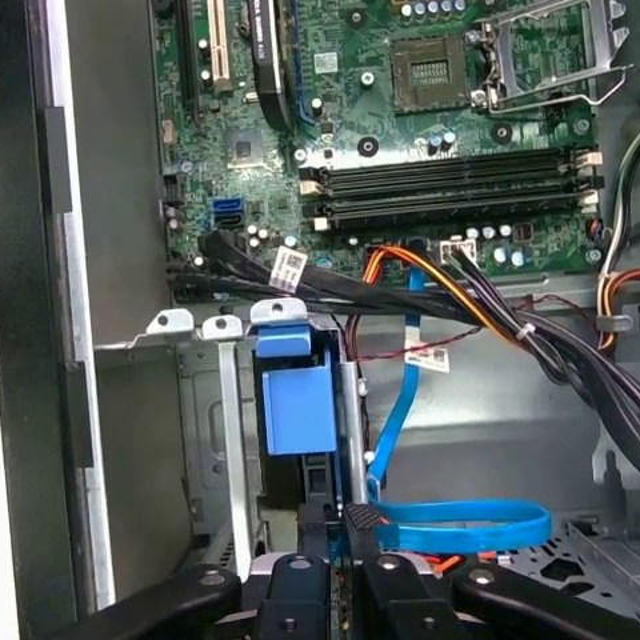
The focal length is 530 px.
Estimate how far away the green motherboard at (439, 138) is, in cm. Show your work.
Physical size ~ 24.2 cm
Endpoints: (162, 138), (594, 138)
Apparent size = 594 - 162 = 432 px
Distance from the camera = focal length * physical size / apparent size = 530 * 24.2 / 432 = 29.7 cm
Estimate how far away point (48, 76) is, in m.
0.16
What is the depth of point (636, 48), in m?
0.26
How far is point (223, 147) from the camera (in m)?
0.30
